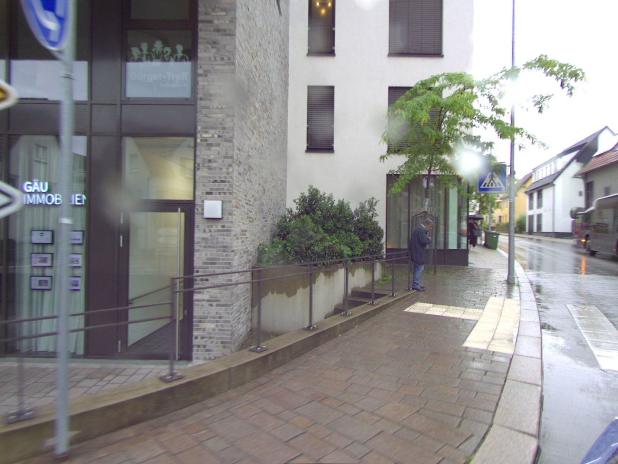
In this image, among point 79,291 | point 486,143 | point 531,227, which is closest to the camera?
point 79,291

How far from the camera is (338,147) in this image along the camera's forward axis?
1406 centimetres

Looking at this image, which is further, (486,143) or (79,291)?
(486,143)

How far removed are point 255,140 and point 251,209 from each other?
54.1 inches

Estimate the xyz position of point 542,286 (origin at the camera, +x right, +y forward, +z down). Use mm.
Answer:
(5947, 9605, 1328)

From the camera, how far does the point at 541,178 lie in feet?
160

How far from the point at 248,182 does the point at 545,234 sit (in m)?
47.6

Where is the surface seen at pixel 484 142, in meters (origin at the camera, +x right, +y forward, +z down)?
(4.61, 9.95, -2.27)

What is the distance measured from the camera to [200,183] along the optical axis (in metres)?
6.11

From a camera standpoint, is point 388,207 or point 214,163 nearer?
point 214,163

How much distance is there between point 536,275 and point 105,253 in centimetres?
1178

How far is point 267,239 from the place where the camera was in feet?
31.0

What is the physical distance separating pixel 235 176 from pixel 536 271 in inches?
441

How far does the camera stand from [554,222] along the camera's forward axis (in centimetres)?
4157

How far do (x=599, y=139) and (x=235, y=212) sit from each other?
46645 mm

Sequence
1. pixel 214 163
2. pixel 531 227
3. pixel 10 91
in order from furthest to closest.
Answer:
pixel 531 227
pixel 214 163
pixel 10 91

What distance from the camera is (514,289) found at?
996cm

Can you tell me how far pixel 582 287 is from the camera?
30.9 feet

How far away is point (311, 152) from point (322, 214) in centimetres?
423

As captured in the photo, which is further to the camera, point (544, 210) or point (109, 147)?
point (544, 210)

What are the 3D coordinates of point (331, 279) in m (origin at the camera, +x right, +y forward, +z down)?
(0.48, 8.15, 0.97)

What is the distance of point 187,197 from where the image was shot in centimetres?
628

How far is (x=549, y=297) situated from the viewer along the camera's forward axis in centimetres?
821
